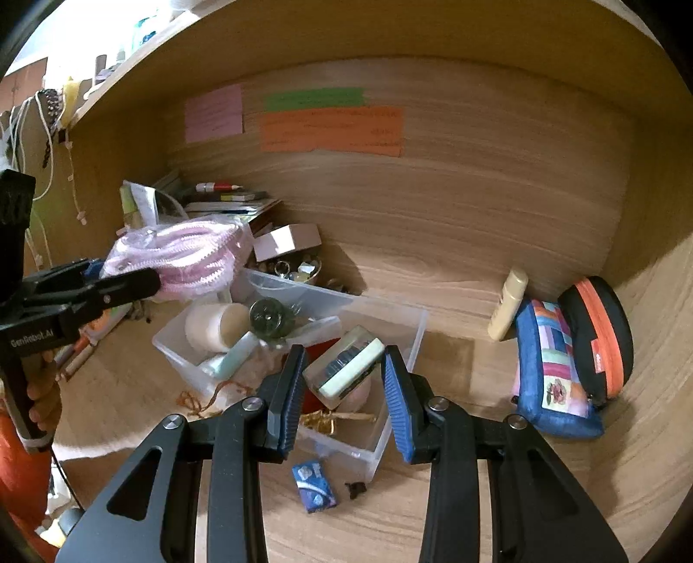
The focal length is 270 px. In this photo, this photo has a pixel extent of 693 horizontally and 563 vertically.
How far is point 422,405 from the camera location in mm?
77

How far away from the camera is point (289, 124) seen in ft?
1.041

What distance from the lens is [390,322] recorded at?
290mm

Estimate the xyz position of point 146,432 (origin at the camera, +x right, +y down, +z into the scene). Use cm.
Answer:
(-22.6, 16.6, 21.2)

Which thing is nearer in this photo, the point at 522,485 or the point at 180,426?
the point at 522,485

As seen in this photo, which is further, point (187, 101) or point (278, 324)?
point (187, 101)

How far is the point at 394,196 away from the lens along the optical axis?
328 millimetres

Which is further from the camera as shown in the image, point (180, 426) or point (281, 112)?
point (281, 112)

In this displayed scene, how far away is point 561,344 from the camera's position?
0.222 meters

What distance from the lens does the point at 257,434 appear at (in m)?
0.068

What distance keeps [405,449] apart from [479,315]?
0.351m

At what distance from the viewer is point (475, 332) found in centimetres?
34.3

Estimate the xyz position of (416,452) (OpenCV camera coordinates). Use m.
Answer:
(0.021, 0.046, 0.063)

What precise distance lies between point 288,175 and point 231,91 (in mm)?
179

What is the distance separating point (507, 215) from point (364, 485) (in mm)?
334

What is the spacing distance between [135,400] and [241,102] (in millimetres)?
448

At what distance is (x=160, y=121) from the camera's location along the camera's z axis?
0.373 m
